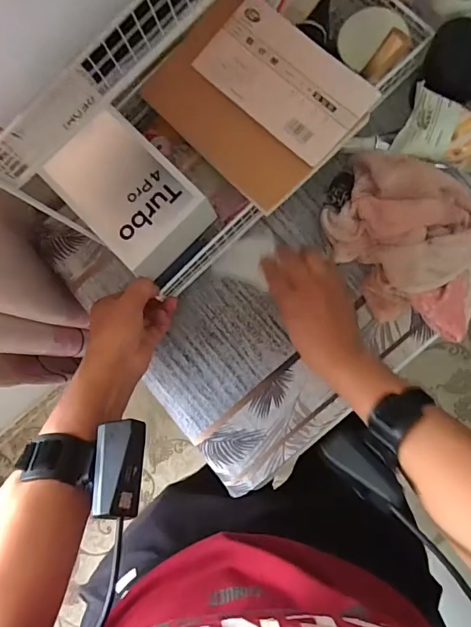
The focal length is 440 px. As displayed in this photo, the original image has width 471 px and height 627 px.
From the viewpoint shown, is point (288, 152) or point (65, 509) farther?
point (288, 152)

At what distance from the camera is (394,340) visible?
0.487 meters

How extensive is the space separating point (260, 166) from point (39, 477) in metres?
0.338

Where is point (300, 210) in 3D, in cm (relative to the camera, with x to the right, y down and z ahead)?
(7.4, -11.8, 49.7)

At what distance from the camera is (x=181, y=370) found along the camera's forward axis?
0.499 m

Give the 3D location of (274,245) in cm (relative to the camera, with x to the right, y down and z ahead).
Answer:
(4.4, -7.6, 48.9)

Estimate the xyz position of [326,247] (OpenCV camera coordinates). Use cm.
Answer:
(10.1, -7.4, 48.8)

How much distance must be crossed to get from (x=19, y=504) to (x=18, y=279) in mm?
248

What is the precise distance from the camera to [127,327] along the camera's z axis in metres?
0.398

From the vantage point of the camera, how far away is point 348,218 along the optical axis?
0.454 meters

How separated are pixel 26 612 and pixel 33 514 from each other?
0.201 ft

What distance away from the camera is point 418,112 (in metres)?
0.449

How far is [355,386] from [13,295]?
353mm

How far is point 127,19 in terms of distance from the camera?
27.7 cm

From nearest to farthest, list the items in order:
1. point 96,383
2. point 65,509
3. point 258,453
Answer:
point 65,509 < point 96,383 < point 258,453

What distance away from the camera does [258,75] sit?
436 millimetres

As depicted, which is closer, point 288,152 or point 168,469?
point 288,152

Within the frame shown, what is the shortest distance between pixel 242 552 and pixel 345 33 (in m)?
0.515

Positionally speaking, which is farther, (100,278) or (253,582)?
(100,278)

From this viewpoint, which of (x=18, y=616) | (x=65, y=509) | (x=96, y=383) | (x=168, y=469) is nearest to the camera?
(x=18, y=616)

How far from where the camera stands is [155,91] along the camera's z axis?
477 millimetres

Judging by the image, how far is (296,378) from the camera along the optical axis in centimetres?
49.1

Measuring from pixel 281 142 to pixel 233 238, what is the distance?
0.110 metres
